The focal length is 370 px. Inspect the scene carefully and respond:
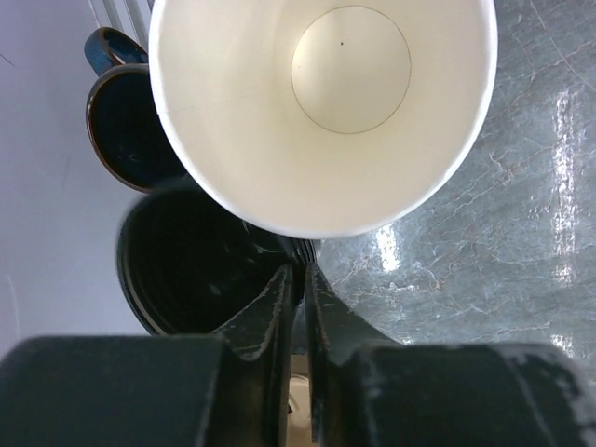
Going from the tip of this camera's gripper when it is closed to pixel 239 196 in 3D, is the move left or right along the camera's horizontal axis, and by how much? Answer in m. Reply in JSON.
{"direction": "left", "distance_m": 0.018}

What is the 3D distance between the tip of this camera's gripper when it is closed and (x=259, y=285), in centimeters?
5.1

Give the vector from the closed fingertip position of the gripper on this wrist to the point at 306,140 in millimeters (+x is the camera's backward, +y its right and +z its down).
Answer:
(-27, 3, -60)

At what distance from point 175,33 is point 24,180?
18.4 cm

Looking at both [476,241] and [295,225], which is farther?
[476,241]

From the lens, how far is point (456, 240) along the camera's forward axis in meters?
0.248

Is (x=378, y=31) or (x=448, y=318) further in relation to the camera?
(x=448, y=318)

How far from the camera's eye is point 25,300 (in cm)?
21.6

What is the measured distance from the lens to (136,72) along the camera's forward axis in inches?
6.74

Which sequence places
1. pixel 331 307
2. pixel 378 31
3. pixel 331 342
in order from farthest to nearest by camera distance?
pixel 378 31 → pixel 331 307 → pixel 331 342

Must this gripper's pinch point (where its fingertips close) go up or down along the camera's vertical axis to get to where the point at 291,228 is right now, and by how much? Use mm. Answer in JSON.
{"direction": "up", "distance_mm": 17}

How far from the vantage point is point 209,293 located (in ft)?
0.605

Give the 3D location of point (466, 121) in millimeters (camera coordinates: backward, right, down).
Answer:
(-91, 41, -26)

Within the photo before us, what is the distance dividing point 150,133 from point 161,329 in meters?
0.113

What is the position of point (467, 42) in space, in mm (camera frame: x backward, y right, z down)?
(-92, 42, -47)

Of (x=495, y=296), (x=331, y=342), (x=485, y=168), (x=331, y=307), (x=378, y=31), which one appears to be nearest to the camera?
(x=331, y=342)

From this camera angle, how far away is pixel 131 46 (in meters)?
0.197

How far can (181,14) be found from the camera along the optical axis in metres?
0.100

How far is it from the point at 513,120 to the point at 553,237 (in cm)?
8.1

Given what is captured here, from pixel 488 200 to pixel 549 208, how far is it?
3.7 centimetres

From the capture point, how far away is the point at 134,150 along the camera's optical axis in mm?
201

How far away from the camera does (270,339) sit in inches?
2.96

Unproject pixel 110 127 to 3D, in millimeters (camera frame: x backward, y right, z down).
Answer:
(-191, -102, -52)

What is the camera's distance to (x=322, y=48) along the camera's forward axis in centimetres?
18.7

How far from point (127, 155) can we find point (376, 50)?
143 millimetres

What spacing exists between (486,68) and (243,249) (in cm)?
14.8

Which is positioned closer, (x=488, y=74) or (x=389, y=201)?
(x=488, y=74)
